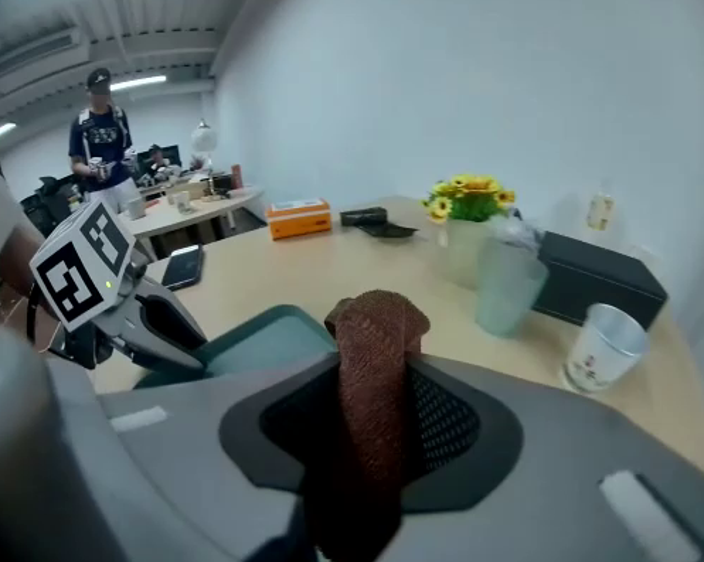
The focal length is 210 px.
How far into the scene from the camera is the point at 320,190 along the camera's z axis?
4.373ft

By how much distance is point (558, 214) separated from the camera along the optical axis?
1.471ft

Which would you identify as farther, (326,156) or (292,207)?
(326,156)

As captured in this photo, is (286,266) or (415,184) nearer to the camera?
(286,266)

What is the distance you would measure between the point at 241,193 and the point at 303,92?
0.797 metres

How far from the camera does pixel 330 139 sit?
1.074 meters

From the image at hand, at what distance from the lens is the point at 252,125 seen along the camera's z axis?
1.842 m

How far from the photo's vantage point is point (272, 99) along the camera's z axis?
137.9 centimetres

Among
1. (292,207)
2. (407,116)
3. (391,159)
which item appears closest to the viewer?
(292,207)

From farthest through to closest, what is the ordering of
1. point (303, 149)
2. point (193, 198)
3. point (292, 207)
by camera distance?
point (303, 149) > point (193, 198) > point (292, 207)

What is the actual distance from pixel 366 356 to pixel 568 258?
310 mm

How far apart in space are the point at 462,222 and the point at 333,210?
485 millimetres

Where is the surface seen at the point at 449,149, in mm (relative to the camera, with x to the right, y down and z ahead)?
(351, -475, 628)

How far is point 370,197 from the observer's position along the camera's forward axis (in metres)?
1.030

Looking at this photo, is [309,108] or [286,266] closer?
[286,266]

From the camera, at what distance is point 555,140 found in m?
0.363

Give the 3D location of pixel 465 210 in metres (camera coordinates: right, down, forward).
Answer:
(0.224, -0.137, 0.368)

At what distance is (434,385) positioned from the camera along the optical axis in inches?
2.90

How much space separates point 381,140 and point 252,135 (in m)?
1.876

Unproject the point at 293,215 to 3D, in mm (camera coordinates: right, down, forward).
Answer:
(-142, -154, 491)

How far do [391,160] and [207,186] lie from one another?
1000mm

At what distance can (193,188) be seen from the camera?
38.64 inches

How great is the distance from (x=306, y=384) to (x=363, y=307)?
44 mm
